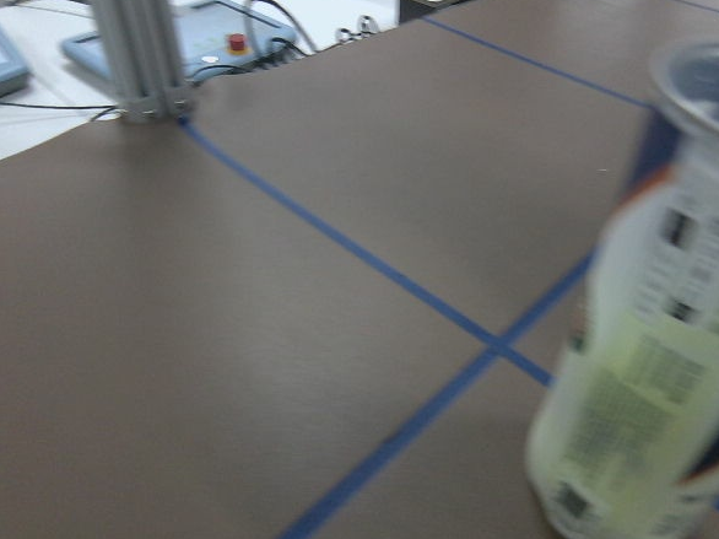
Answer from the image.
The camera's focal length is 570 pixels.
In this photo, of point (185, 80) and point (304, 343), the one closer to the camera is point (304, 343).
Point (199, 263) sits 39.8 cm from the camera.
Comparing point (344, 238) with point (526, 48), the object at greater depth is point (526, 48).
